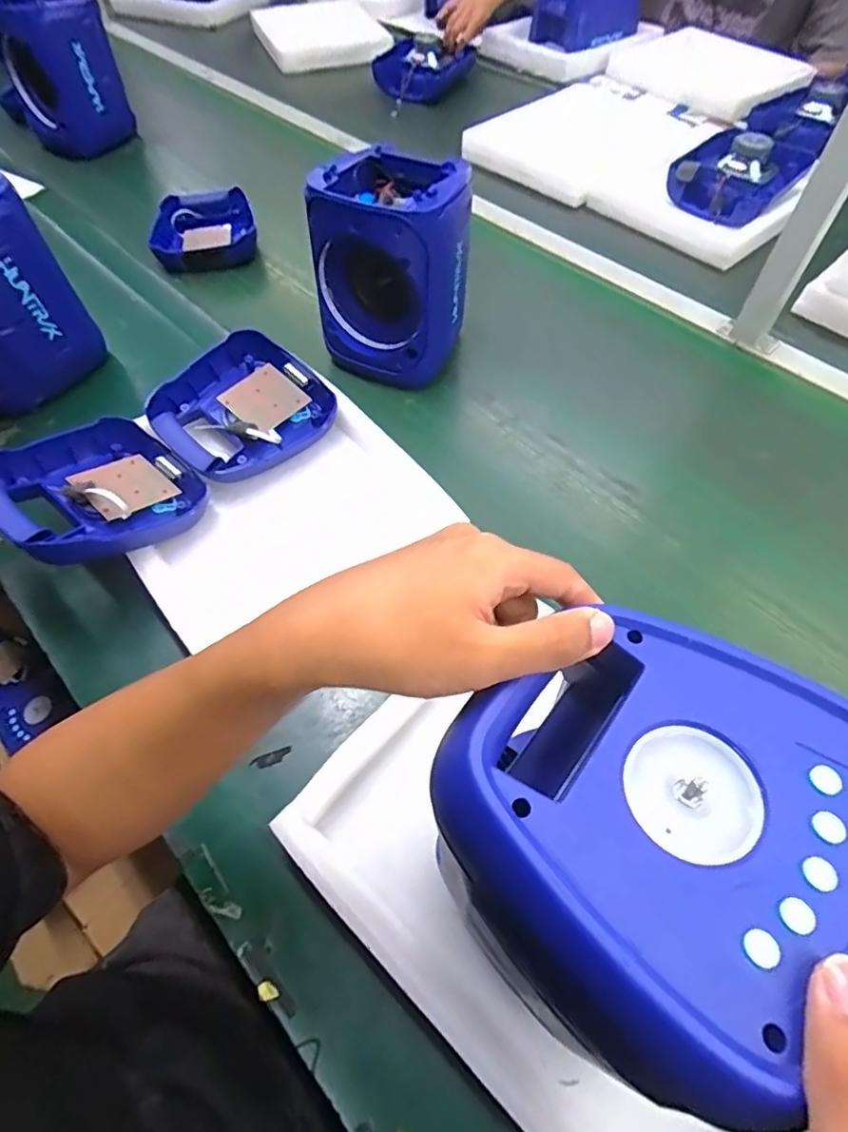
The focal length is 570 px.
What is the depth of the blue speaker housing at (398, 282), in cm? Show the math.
Opposite edges: (387, 147), (389, 385)
True size ≈ 29.4 cm
Size in pixels = √((389 - 387)² + (385 - 147)²) = 238 px
Distance from the camera = focal length × true size / size in pixels = 570 × 29.4 / 238 = 70.4 cm
